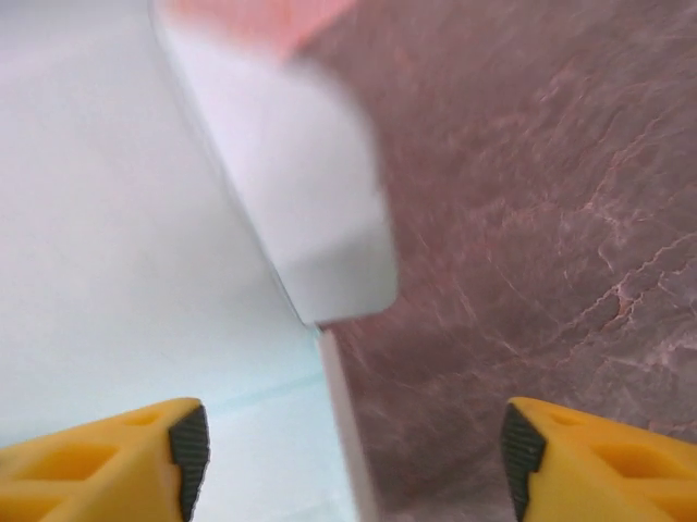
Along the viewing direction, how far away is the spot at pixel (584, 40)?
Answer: Depth: 24.5 centimetres.
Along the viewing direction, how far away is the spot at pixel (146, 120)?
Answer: Depth: 8.2 centimetres.
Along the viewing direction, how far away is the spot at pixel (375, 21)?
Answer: Depth: 36.8 centimetres.
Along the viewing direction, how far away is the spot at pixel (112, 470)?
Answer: Depth: 6.2 centimetres.
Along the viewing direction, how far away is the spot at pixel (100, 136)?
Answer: Depth: 8.3 centimetres.
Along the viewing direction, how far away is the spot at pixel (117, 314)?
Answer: Depth: 12.0 centimetres.
